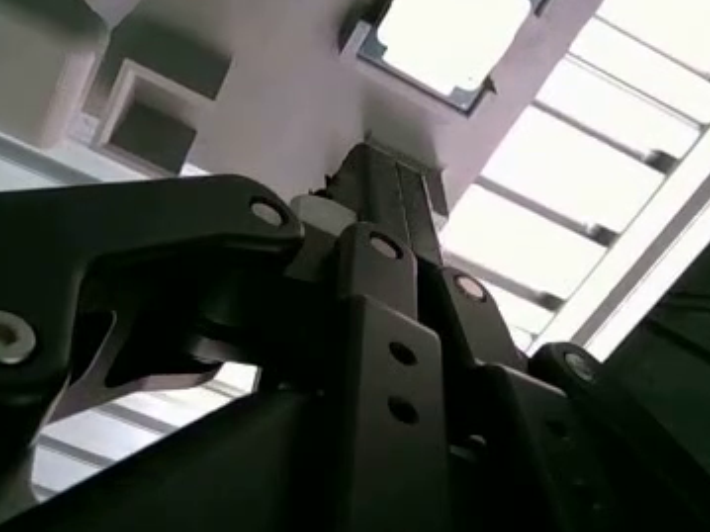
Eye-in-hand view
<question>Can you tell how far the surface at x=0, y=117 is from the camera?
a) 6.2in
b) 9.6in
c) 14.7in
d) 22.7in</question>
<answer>a</answer>
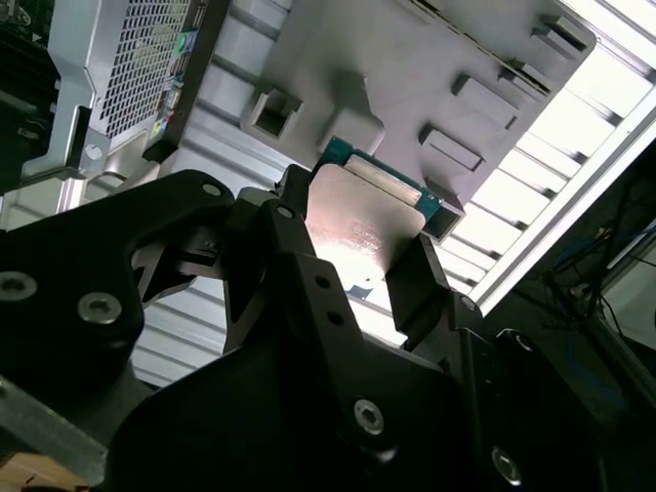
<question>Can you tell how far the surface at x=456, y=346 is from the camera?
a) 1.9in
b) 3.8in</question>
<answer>b</answer>
